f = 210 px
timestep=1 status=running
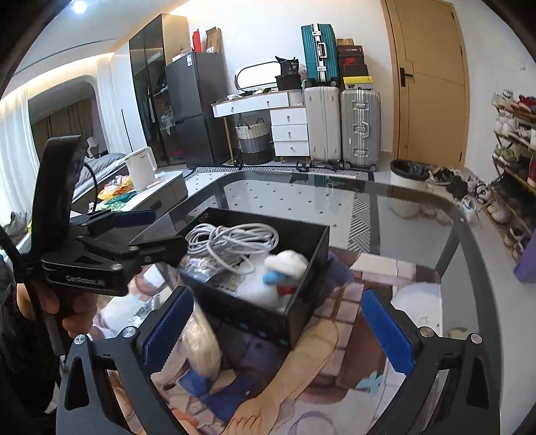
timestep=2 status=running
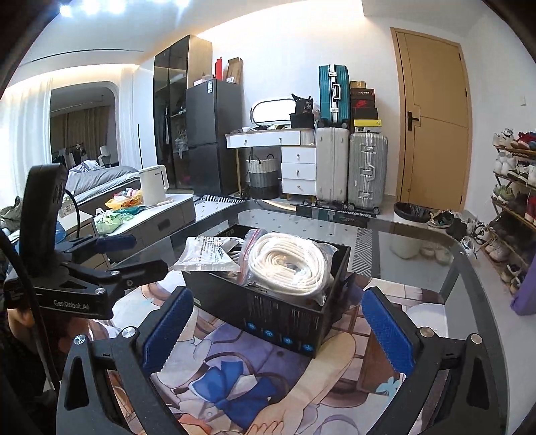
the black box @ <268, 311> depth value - 178 mm
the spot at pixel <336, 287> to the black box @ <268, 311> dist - 68 mm
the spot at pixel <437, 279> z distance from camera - 288 mm
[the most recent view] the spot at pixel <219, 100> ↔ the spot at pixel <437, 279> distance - 2443 mm
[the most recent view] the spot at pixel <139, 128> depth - 2457 mm
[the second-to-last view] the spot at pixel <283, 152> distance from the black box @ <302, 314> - 1924 mm
